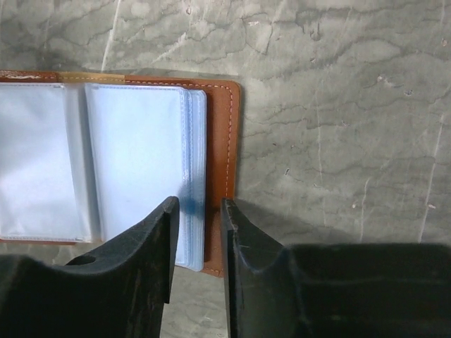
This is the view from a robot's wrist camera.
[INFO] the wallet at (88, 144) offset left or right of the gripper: left: 6cm
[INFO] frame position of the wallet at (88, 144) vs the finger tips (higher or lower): higher
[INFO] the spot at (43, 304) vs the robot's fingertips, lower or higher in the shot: lower
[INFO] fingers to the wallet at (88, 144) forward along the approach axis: 3cm
